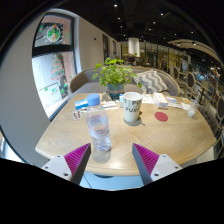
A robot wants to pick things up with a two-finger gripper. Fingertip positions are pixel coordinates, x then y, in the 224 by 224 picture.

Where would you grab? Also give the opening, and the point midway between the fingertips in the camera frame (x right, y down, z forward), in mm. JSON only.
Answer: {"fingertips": [[81, 108], [107, 107]], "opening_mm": 68, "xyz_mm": [-45, -9, 213]}

